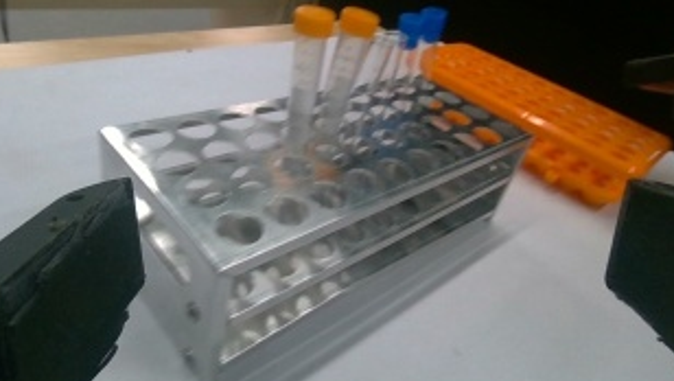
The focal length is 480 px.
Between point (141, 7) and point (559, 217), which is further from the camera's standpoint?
point (141, 7)

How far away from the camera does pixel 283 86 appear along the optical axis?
471 millimetres

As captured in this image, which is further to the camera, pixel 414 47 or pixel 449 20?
pixel 449 20

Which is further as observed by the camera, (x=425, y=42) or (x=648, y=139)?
(x=648, y=139)

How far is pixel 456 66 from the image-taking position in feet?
1.606

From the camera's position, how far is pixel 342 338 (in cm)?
24.1

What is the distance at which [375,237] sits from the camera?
9.35 inches

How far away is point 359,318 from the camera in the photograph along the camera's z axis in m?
0.254

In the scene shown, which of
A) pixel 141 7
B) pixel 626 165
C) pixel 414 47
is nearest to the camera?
pixel 414 47

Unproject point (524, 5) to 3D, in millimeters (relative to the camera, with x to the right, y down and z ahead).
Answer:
(486, -482, 1242)

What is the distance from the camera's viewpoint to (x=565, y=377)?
0.255m

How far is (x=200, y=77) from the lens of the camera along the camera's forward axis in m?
0.446

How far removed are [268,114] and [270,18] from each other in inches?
73.62

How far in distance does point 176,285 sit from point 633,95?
47.14 inches

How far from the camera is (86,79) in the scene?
39.5cm

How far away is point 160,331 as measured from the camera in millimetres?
221

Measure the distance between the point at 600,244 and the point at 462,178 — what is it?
0.163 meters

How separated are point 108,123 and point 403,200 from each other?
0.770ft

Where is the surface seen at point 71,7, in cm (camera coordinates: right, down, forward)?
(-86.3, -59.3, 150.0)

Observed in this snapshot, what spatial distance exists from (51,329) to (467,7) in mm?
1471

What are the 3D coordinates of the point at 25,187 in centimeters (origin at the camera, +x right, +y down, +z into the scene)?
(-18.5, -0.2, 27.5)

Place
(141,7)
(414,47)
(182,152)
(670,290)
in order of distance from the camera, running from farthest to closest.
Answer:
(141,7)
(414,47)
(182,152)
(670,290)

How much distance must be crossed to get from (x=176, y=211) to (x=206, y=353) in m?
0.060
